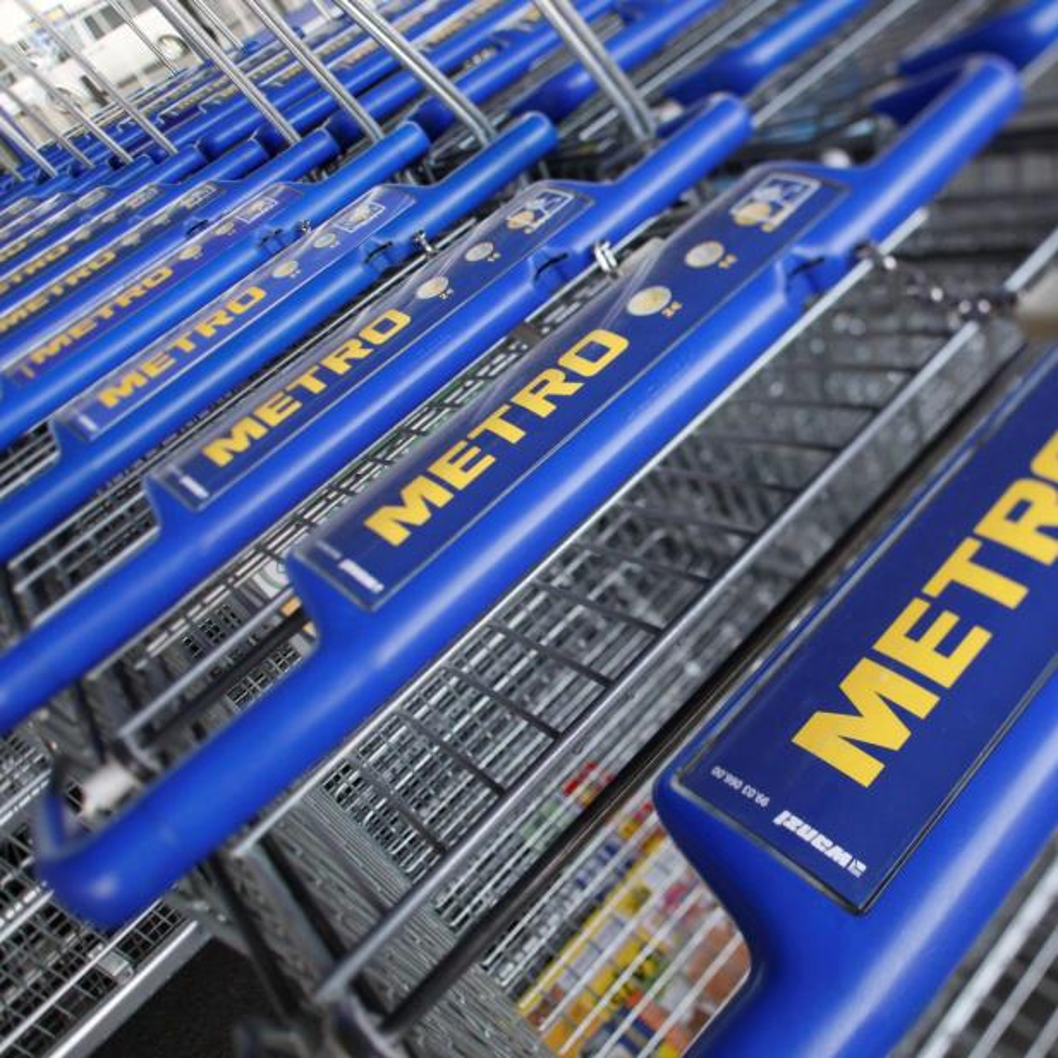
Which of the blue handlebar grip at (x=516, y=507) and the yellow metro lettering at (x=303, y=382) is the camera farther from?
yellow metro lettering

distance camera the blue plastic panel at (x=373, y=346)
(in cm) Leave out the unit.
66.3

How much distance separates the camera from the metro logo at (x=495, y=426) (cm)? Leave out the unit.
58.0

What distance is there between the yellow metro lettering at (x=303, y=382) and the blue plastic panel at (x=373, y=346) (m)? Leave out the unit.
0.037

